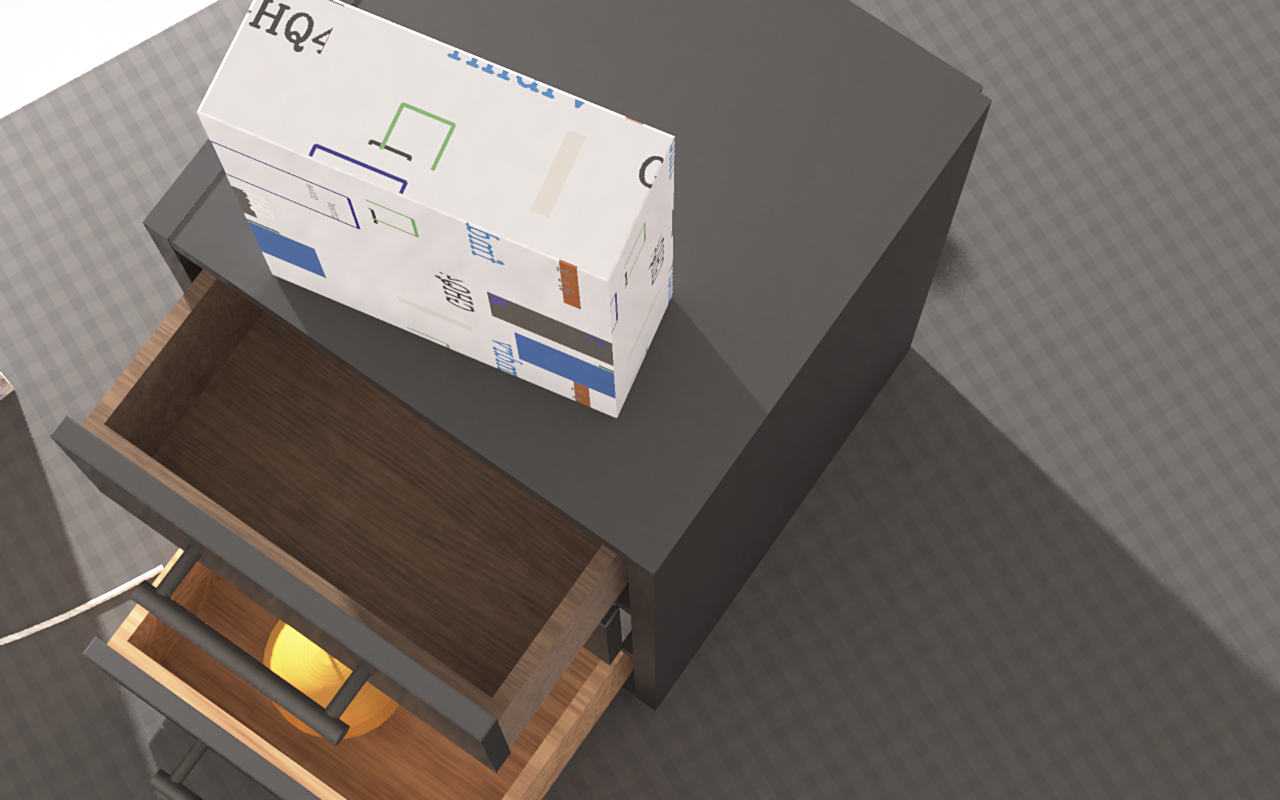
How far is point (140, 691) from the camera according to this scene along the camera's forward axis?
1421 millimetres

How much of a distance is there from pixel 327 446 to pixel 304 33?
34.2 cm

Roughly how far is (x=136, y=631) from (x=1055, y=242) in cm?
59.8

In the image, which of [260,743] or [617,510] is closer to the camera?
[617,510]

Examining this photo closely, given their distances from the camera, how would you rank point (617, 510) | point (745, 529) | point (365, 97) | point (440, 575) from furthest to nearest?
point (745, 529) > point (440, 575) > point (617, 510) > point (365, 97)

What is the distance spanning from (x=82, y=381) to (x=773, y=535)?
42.8 cm

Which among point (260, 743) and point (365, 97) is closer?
point (365, 97)

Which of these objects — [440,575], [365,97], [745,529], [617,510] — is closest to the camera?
[365,97]

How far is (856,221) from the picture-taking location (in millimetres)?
1190

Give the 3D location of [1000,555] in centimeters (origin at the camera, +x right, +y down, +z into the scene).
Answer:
(21.3, 9.2, 157.0)

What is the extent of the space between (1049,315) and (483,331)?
0.580 meters

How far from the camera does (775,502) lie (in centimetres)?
143.5

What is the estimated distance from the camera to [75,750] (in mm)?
1544

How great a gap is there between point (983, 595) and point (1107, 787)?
0.132m

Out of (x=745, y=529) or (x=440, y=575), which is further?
(x=745, y=529)

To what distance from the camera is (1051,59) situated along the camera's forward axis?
5.414 ft

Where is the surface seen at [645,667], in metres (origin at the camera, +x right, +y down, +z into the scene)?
(0.003, 0.143, 1.415)

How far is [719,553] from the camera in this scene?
1337 millimetres

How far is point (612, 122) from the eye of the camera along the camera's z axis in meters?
0.989

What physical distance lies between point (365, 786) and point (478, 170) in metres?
0.626

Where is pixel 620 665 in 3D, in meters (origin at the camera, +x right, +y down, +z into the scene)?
(-0.011, 0.147, 1.468)

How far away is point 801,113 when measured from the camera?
3.948 ft

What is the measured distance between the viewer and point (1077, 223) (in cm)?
162.2
